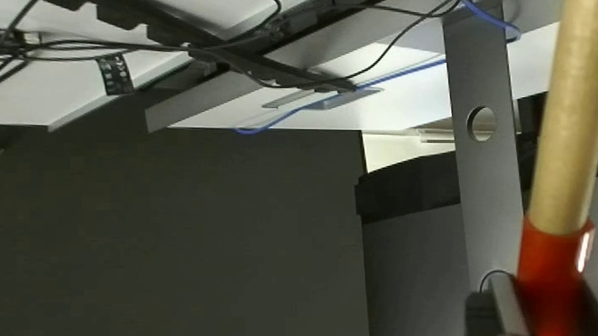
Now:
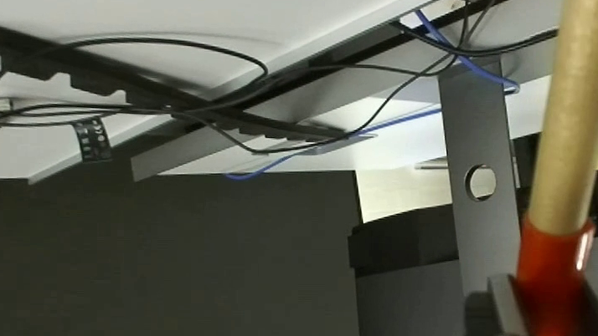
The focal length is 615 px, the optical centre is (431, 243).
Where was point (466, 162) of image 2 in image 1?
[468, 107]
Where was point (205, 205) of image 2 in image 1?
[216, 159]
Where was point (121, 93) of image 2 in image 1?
[142, 27]
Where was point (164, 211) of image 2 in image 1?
[176, 165]
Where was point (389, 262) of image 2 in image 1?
[394, 208]
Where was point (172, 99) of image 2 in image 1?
[190, 35]
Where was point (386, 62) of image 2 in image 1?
[395, 3]
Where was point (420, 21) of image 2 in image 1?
out of view
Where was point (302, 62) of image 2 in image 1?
out of view
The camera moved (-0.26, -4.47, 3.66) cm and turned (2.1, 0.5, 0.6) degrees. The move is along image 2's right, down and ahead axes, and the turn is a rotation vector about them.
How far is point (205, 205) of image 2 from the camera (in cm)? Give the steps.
In image 1: (216, 159)
Lens distortion: small
Corrected for the turn = (216, 159) rotated by (-2.1, -0.5, -0.6) degrees = (210, 184)
Shift in y = 184 - 205 = -21 px
Pixels from centre = 184 - 243 = -59 px
Depth = (focal length * move down - pixels from centre * move ahead) / shift = (615 * (-4.47) - (-59) * 3.66) / (-21) = (-2749.05 - (-215.94)) / (-21) = -2533.11 / (-21) = 120.6 cm
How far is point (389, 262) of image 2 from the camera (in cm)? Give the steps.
In image 1: (394, 208)
Lens distortion: small
Corrected for the turn = (394, 208) rotated by (-2.1, -0.5, -0.6) degrees = (388, 231)
Shift in y = 231 - 262 = -31 px
Pixels from centre = 231 - 243 = -12 px
Depth = (focal length * move down - pixels from centre * move ahead) / shift = (615 * (-4.47) - (-12) * 3.66) / (-31) = (-2749.05 - (-43.92)) / (-31) = -2705.13 / (-31) = 87.3 cm
